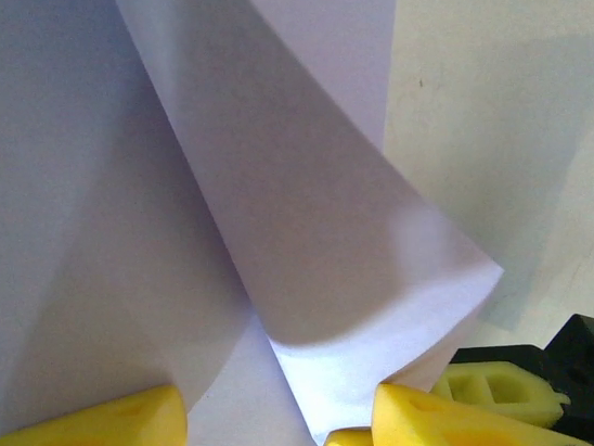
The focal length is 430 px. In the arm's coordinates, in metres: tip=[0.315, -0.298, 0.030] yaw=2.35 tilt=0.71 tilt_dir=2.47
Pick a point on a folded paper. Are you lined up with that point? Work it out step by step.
Folded paper: pixel (245, 205)
Where the gripper would land, going straight down: (237, 377)
Offset right in the image: about -0.001 m
Offset up in the image: about 0.045 m
Image right, in the arm's axes = (cos(yaw), sin(yaw)) = (cos(2.35), sin(2.35)) = (-0.703, 0.711)
Image up, in the arm's axes = (-sin(yaw), cos(yaw)) = (-0.711, -0.703)
Move = offset right * image right + offset up * image up = -0.001 * (-0.703, 0.711) + 0.045 * (-0.711, -0.703) = (-0.031, -0.032) m
Target = tip + move = (0.315, -0.298) + (-0.031, -0.032) = (0.284, -0.330) m
Distance to move = sqrt((-0.031)^2 + (-0.032)^2) = 0.045 m
Lined up (within 0.02 m)? 0.045 >= 0.02, so no
